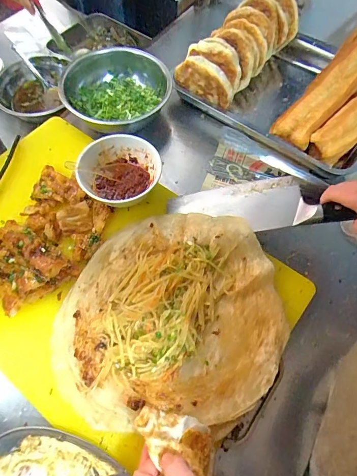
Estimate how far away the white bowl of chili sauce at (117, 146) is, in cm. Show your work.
Edges: (75, 170), (161, 170)
Actual span ≈ 13.6 cm
Span in the image = 161 - 75 = 86 px
Focal length ≈ 340 px
Depth = focal length * actual span / span in the image = 340 * 13.6 / 86 = 53.8 cm
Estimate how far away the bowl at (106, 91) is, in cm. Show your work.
Edges: (58, 87), (172, 87)
Actual span ≈ 21.4 cm
Span in the image = 172 - 58 = 114 px
Depth = focal length * actual span / span in the image = 340 * 21.4 / 114 = 63.8 cm
